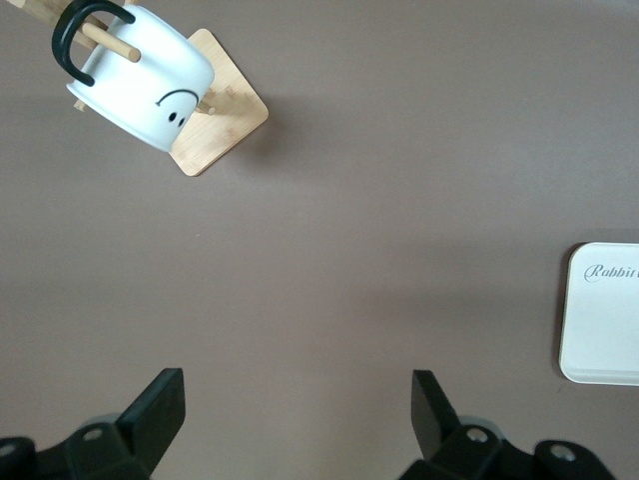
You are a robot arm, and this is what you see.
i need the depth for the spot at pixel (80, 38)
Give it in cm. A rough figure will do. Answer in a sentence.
The camera sees the spot at pixel (80, 38) at a depth of 30 centimeters.
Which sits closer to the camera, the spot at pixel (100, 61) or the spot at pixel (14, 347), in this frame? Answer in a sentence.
The nearer to the camera, of the spot at pixel (100, 61) and the spot at pixel (14, 347), is the spot at pixel (100, 61).
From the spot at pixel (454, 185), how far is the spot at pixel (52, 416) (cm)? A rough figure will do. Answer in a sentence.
Between the spot at pixel (454, 185) and the spot at pixel (52, 416), the distance is 77 centimeters.
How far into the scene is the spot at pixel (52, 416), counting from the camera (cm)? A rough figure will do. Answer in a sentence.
Measured from the camera, the spot at pixel (52, 416) is 66 centimeters away.
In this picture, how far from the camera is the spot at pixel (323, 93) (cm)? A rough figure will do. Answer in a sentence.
The spot at pixel (323, 93) sits 58 centimeters from the camera.
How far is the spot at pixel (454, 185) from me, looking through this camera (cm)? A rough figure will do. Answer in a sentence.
In camera coordinates, the spot at pixel (454, 185) has a depth of 58 centimeters.
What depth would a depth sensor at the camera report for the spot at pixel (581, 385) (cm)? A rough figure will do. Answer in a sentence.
The spot at pixel (581, 385) is at a depth of 61 centimeters.
